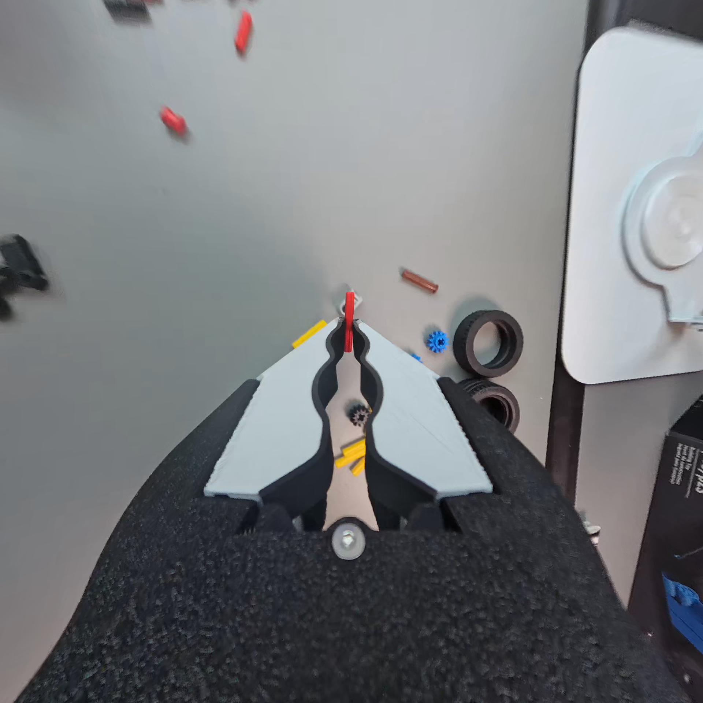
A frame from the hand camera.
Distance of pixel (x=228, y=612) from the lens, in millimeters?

Maybe 43 millimeters.

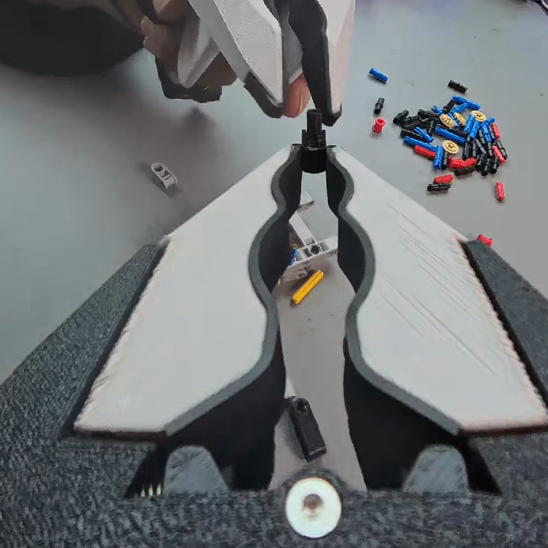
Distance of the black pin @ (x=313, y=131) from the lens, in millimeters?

Maybe 141 millimeters.

